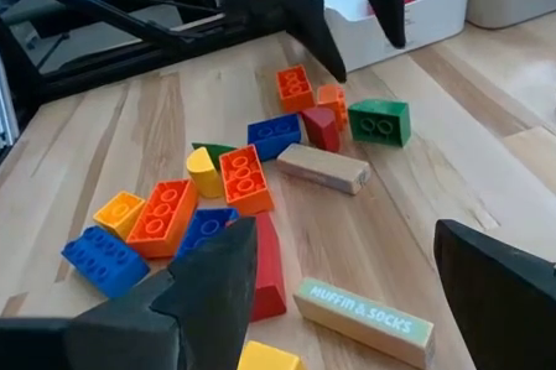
> Someone named the side of the red block at (269, 295) that the yellow brick at (117, 214) is on and got it wrong. Which side did they name, right or left?
[A] left [B] right
B
> A curtain drawn across the picture starting from the left side would cover which first, the red block at (269, 295) or the yellow brick at (117, 214)?
[A] the red block [B] the yellow brick
B
